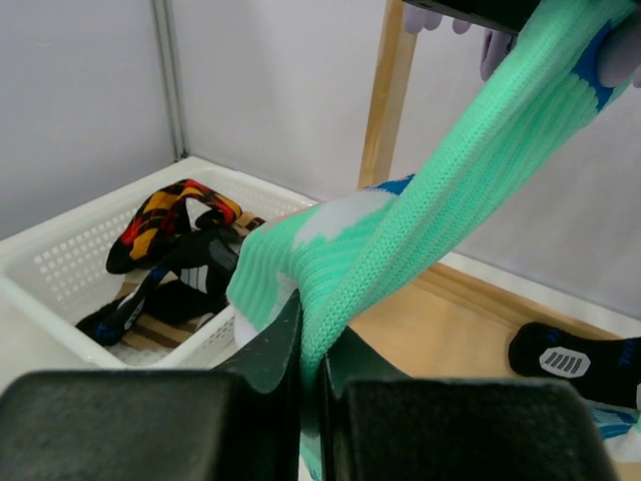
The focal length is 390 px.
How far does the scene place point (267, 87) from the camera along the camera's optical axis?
0.76m

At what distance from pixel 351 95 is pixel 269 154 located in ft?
0.77

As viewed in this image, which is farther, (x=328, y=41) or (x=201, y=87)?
(x=201, y=87)

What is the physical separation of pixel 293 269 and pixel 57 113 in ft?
2.52

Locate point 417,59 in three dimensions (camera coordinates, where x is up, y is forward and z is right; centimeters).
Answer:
(28.1, 59.4, 14.8)

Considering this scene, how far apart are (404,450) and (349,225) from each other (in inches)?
3.71

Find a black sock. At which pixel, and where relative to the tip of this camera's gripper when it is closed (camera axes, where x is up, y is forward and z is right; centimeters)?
[561,361], offset (-11.8, 30.9, 28.8)

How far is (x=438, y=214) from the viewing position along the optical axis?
9.4 cm

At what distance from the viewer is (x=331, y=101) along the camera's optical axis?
2.301ft

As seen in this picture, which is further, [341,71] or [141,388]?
[341,71]

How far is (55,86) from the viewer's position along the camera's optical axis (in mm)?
676

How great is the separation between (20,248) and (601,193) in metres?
0.76

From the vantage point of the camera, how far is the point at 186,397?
0.109 ft

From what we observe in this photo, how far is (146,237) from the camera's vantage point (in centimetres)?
50.7

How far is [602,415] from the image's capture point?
0.40 metres

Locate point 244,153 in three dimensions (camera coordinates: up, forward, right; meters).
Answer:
(0.199, 0.869, -0.167)

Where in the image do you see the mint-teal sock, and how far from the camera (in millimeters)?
(431, 215), 89 millimeters

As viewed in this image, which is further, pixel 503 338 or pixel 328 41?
pixel 328 41

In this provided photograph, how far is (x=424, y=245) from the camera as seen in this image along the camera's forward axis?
98 mm
